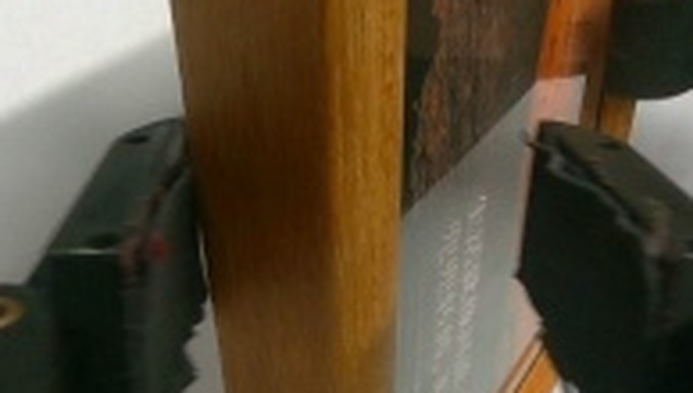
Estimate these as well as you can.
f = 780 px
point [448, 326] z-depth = 11.2 centimeters
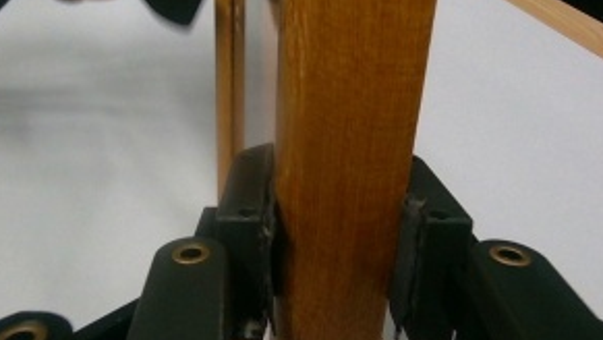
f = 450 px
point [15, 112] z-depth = 32.0 centimeters
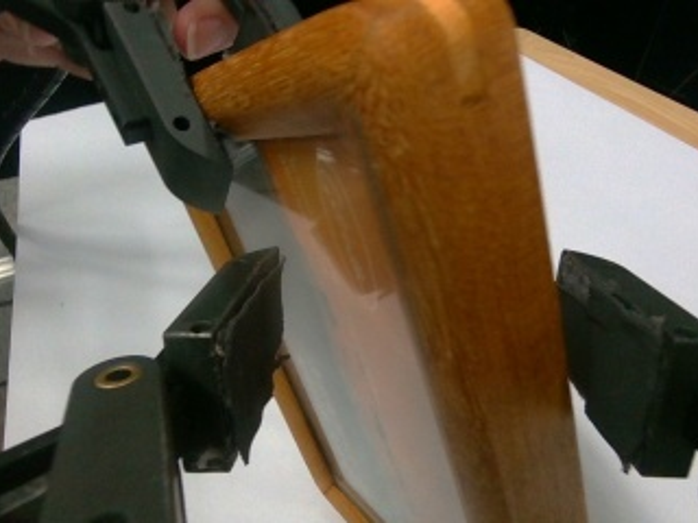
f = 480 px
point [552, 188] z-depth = 34.6 centimeters
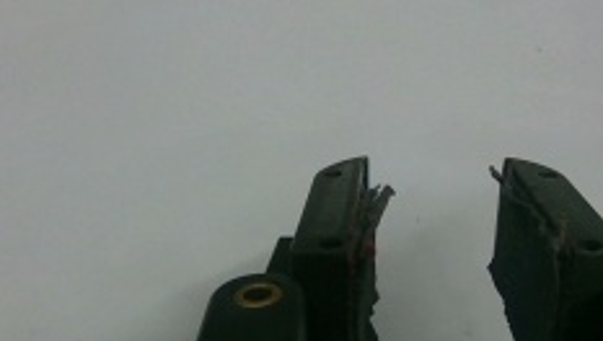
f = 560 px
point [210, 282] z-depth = 14.9 centimeters
